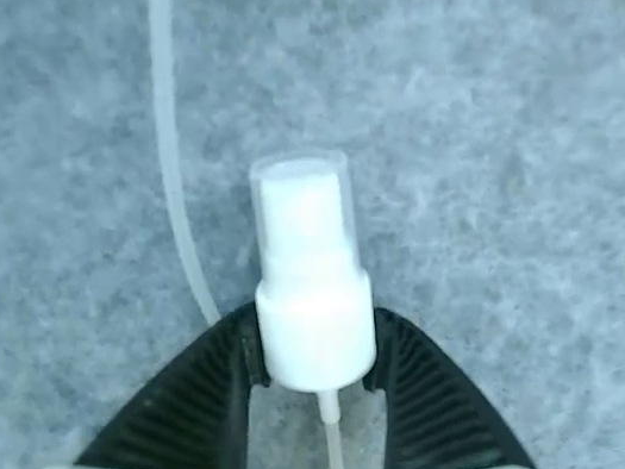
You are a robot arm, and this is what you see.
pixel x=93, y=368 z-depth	0.130 metres.
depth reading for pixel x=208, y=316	0.122 metres.
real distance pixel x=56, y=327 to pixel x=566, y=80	0.120 metres.
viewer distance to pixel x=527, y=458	0.081 metres.
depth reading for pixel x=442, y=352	0.103 metres.
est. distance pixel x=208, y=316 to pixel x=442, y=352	0.052 metres.
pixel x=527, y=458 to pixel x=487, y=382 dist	0.044 metres.
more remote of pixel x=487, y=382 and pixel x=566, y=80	Pixel x=487, y=382.
